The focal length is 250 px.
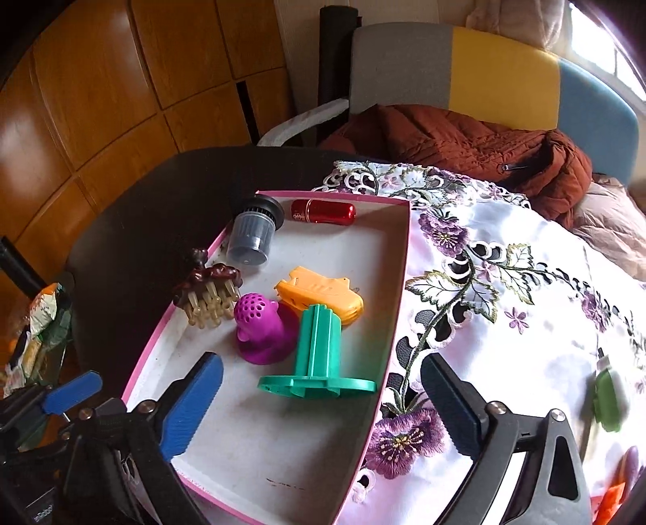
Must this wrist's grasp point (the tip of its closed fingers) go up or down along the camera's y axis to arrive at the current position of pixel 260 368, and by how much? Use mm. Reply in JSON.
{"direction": "down", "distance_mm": 30}

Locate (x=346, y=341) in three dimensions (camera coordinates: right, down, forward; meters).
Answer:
(0.019, 0.044, 0.184)

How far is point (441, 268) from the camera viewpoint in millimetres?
217

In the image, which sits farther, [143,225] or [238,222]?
[143,225]

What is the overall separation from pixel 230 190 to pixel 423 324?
1.140 feet

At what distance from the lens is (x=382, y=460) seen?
0.13 m

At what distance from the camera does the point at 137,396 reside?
0.15 metres

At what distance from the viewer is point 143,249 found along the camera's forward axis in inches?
12.57

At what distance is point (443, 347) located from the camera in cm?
17.5

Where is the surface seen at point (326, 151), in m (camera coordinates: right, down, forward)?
(0.009, -0.238, 0.408)

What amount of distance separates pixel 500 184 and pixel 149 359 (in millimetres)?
644

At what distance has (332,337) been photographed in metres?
0.16

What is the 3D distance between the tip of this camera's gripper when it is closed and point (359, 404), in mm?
58

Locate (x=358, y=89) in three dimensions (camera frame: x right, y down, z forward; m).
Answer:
(0.135, -0.704, 0.696)

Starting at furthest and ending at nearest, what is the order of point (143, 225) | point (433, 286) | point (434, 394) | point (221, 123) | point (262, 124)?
1. point (262, 124)
2. point (221, 123)
3. point (143, 225)
4. point (433, 286)
5. point (434, 394)

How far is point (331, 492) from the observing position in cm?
11.8

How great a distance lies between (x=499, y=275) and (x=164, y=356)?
1.083 ft

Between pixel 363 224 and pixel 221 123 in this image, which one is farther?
pixel 221 123

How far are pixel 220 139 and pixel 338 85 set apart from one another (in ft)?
1.80

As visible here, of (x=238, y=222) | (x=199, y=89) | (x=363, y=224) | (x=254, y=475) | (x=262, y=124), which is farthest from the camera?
(x=262, y=124)

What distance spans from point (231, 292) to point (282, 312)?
46 millimetres

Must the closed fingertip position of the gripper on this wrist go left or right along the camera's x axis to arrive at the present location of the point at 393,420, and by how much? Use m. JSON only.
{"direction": "right", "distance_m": 0.049}

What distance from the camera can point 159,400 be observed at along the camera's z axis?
0.221 ft

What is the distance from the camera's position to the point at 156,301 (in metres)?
0.24

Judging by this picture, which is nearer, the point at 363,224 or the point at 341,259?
the point at 341,259

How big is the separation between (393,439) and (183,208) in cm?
43.6

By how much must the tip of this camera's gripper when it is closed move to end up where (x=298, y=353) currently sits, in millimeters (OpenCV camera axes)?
(-15, 7, 19)
